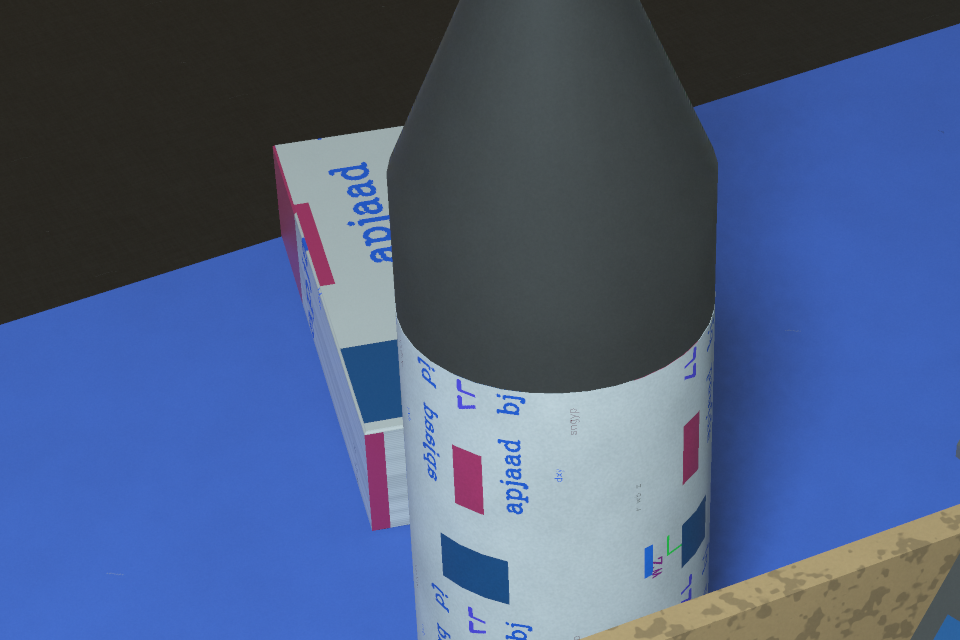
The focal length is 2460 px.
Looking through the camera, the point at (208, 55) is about 2367mm away.
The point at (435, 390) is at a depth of 570mm.
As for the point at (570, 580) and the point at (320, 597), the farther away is the point at (320, 597).
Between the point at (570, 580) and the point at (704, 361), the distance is 62mm.
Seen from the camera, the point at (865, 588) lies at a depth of 477mm.
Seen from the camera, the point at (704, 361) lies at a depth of 577mm.
